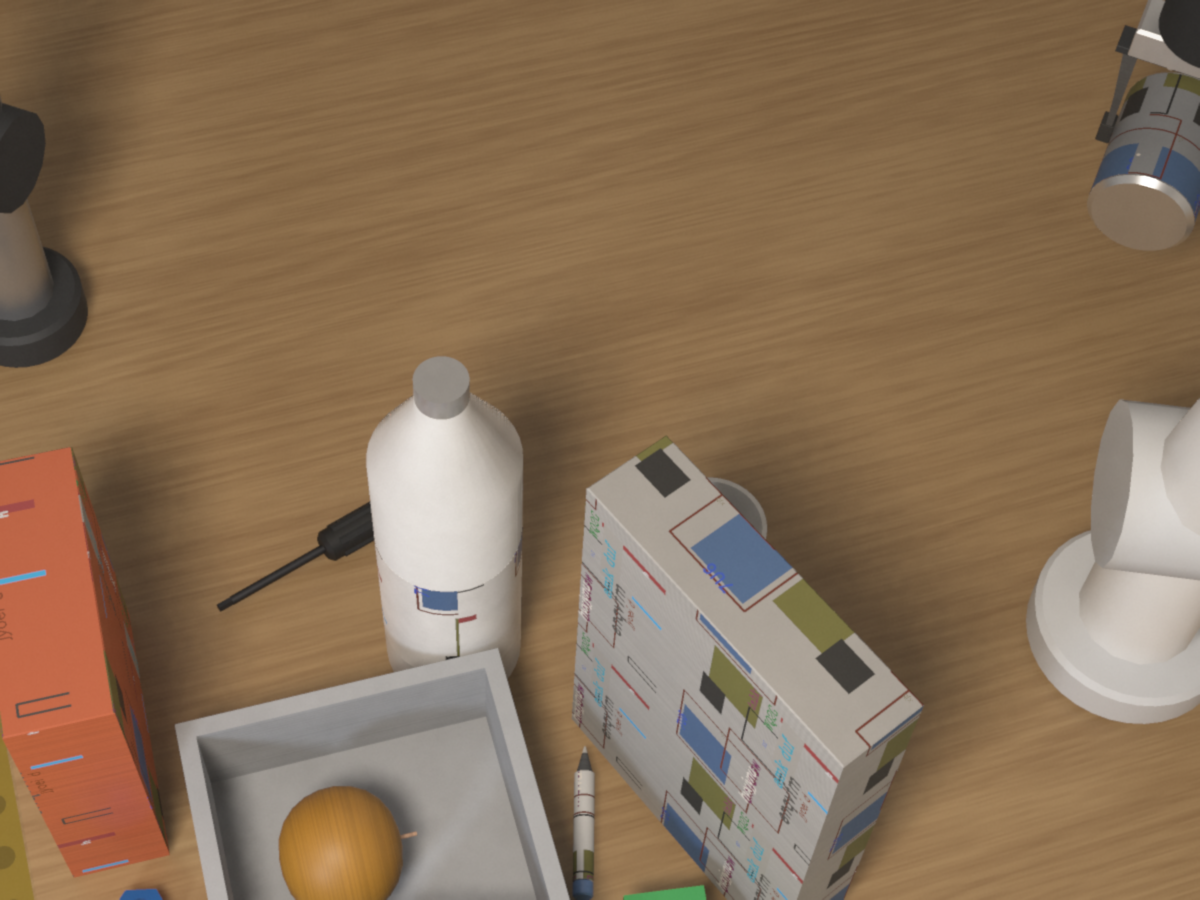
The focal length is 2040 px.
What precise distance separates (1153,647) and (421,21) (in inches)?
29.95

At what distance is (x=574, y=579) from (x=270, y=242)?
14.14 inches

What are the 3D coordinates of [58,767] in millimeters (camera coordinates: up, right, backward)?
(-174, -297, -1119)

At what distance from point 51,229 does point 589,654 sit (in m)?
0.57

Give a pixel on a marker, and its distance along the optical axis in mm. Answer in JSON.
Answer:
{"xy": [583, 830], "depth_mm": 1266}

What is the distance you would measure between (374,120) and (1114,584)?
0.67m

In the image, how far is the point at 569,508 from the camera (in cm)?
140.3

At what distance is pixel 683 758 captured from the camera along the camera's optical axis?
46.51 inches

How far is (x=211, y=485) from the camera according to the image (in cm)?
140.1

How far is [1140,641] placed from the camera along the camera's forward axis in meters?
1.29

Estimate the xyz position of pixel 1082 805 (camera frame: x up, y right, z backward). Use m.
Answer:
(-0.227, 0.308, -1.302)

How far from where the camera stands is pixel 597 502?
1.07 m

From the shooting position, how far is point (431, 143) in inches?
61.79

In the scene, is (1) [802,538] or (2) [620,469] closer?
(2) [620,469]

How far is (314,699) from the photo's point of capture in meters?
1.24

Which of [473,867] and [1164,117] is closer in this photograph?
[473,867]

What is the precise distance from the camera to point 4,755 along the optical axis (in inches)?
85.47

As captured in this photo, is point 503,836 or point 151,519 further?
point 151,519
